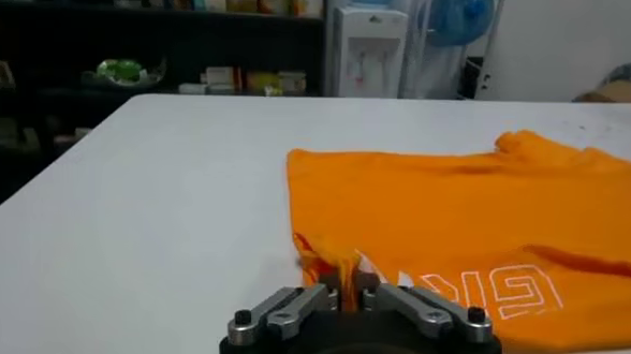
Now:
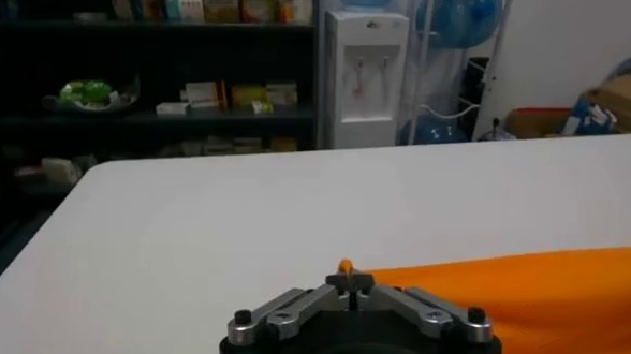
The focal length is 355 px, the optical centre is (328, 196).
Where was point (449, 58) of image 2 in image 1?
[448, 57]
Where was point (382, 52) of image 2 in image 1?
[383, 44]
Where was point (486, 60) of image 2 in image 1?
[481, 59]
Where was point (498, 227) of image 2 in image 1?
[429, 144]
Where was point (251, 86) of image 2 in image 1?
[264, 72]
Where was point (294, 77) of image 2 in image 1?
[303, 66]
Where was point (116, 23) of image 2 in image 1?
[149, 9]
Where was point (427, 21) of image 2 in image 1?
[425, 20]
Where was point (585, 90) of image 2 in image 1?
[580, 93]
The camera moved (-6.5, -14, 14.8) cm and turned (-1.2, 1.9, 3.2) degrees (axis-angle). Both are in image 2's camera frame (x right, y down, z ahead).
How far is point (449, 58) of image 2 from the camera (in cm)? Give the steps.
Same point in image 1: (448, 57)
Lens distortion: small
With the camera's turn undone = (448, 57) rotated by (1.2, -1.9, -3.2) degrees = (428, 44)
Parallax in x = 428 - 449 = -21 px
Pixels from centre = 428 - 328 = 100 px
Depth = (focal length · move right - pixels from centre · move ahead) / parallax = (355 · (-6.5) - 100 · 14.8) / (-21) = (-2307.5 - 1480) / (-21) = -3787.5 / (-21) = 180.4 cm
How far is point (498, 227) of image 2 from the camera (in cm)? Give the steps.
Same point in image 1: (429, 144)
Lens distortion: small
With the camera's turn undone = (429, 144) rotated by (1.2, -1.9, -3.2) degrees = (413, 132)
Parallax in y = 132 - 227 = -95 px
Pixels from centre = 132 - 196 = -64 px
Depth = (focal length · move down - pixels from centre · move ahead) / parallax = (355 · (-14) - (-64) · 14.8) / (-95) = (-4970 - (-947.2)) / (-95) = -4022.8 / (-95) = 42.3 cm
